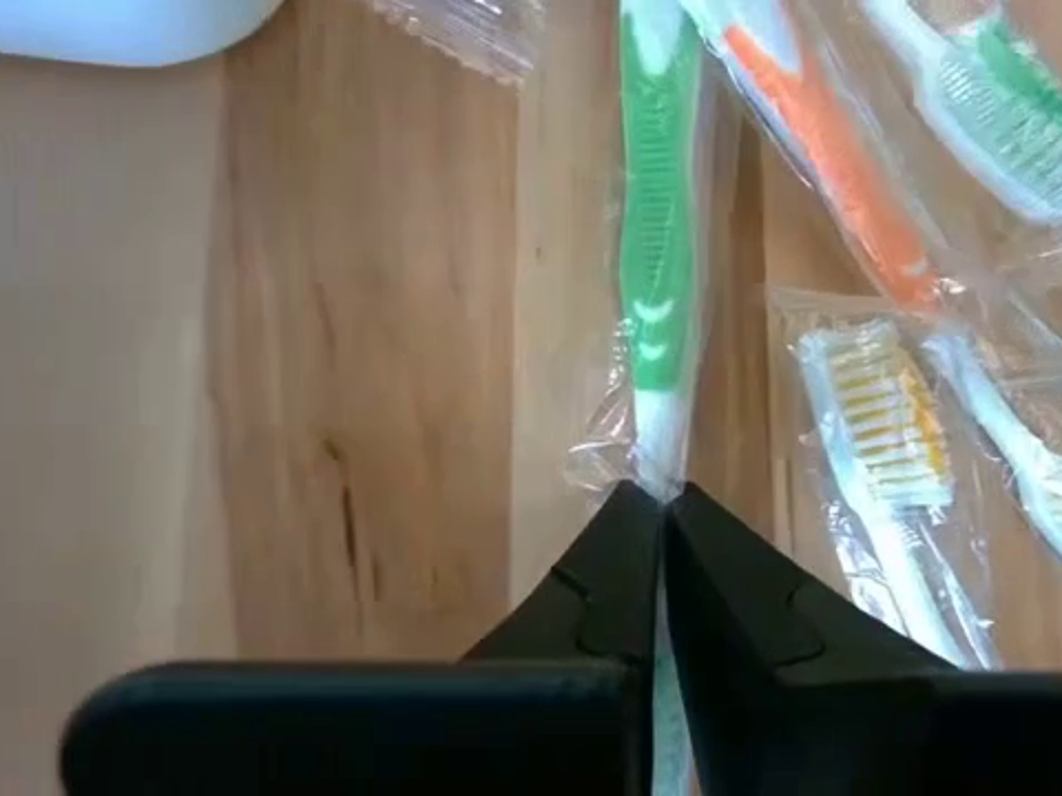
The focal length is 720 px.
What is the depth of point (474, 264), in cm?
10.2
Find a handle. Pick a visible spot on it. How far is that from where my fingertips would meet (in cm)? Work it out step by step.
Where the fingertips would meet: pixel (657, 528), depth ~ 11.0 cm
Handle: pixel (799, 98), depth ~ 11.3 cm
Forward = object depth - fingertip depth = 11.3 - 11.0 = 0.3 cm
Right of the fingertips ~ 2.3 cm
Down from the fingertips ~ -6.8 cm
Distance = sqrt(forward**2 + right**2 + down**2) = sqrt(0.3**2 + 2.3**2 + (-6.8)**2) = 7.2 cm
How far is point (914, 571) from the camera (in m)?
0.112
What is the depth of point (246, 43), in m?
0.098
